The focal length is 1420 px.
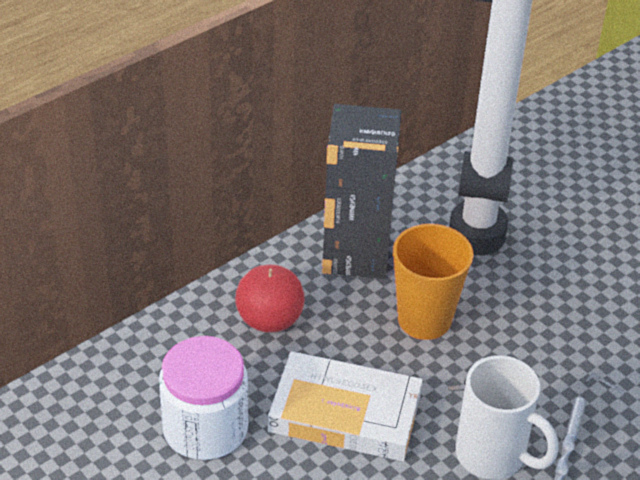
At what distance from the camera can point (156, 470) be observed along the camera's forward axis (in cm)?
143.8

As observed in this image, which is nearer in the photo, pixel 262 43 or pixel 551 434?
pixel 551 434

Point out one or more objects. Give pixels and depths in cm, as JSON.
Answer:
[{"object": "box", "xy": [360, 190], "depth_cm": 154.6}, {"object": "jar", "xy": [204, 397], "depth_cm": 137.9}]

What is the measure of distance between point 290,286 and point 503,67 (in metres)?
0.33

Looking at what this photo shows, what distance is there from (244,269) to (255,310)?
122 mm

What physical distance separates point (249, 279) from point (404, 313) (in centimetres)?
17.5

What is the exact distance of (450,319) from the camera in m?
1.56

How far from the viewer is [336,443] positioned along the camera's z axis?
1.46 meters

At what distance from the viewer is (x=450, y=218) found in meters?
1.67

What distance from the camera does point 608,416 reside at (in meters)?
1.51

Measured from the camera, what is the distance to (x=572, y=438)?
147.3cm

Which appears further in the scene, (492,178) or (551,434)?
(492,178)

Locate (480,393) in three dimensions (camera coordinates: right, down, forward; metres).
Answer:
(0.164, 0.157, 1.449)

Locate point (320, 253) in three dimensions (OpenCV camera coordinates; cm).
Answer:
(0.1, 1.6, 166.6)

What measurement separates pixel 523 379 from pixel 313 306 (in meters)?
0.29

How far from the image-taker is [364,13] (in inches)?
78.47

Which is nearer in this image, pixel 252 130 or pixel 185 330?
pixel 185 330

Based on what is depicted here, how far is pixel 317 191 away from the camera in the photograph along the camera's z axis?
216.7 cm
